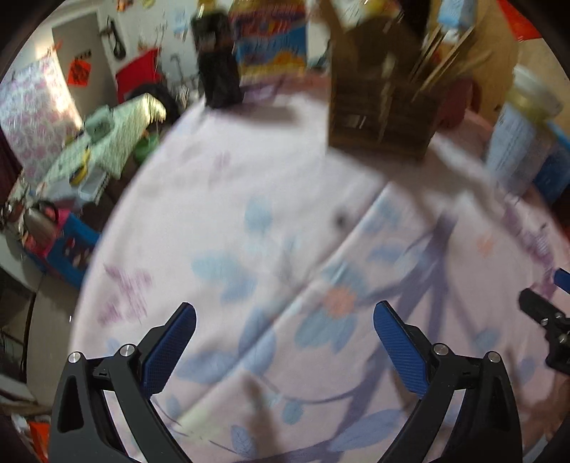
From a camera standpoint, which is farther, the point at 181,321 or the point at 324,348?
the point at 324,348

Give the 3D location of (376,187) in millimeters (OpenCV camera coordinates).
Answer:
(103, -63, 231)

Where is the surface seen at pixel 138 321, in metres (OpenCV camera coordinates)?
(-0.133, 0.071, 0.155)

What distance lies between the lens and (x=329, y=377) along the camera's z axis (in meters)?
0.13

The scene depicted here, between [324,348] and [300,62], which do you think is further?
[300,62]

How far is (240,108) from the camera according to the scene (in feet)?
1.19

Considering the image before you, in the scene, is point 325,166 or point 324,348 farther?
point 325,166

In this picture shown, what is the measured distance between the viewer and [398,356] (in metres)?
0.08

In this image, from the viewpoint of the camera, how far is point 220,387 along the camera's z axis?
0.428ft

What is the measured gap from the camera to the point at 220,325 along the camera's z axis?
0.16m

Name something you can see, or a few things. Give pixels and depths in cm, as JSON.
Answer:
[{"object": "round tabletop", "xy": [221, 199], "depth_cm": 22.8}, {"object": "dark bottle", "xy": [219, 60], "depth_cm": 27.9}]

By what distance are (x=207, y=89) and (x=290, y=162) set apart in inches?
10.31

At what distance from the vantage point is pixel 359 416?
4.52 inches

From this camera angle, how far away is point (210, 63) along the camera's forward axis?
0.28m

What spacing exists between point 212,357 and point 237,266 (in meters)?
0.08

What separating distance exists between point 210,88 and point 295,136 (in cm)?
21.5

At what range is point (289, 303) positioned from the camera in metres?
0.17

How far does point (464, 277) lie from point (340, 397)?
0.17m
